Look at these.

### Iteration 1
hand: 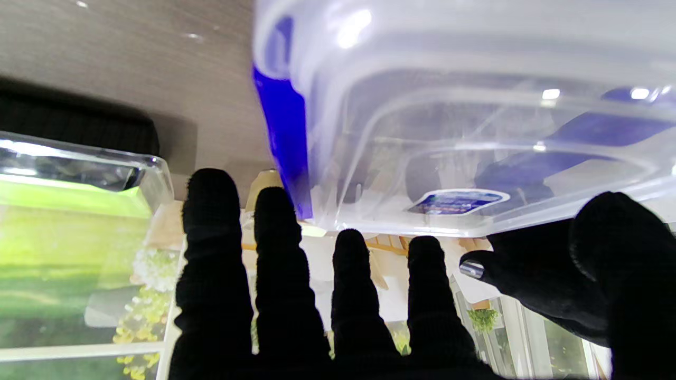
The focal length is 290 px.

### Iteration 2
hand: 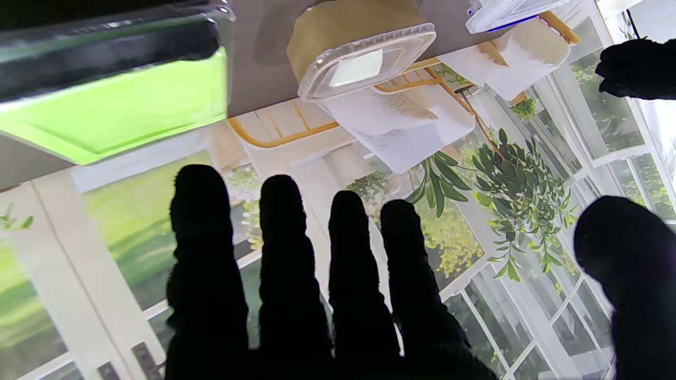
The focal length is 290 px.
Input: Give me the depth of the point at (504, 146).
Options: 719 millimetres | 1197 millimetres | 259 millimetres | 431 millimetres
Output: 719 millimetres
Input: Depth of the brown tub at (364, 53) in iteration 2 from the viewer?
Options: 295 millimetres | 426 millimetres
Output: 295 millimetres
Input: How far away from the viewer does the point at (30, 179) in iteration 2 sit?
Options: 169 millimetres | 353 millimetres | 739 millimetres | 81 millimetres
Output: 353 millimetres
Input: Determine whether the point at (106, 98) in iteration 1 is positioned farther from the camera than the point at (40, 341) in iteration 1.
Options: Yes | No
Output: No
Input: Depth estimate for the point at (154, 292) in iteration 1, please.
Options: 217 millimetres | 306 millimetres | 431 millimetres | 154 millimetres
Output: 431 millimetres
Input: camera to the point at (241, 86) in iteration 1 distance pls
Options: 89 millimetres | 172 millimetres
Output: 172 millimetres
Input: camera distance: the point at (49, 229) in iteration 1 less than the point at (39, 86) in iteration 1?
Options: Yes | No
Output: No
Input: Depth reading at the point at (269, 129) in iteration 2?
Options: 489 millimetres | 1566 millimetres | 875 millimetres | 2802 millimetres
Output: 489 millimetres
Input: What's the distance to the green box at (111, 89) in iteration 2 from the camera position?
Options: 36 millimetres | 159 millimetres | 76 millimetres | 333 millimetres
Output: 159 millimetres
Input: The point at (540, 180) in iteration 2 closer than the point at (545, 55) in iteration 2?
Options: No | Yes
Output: Yes
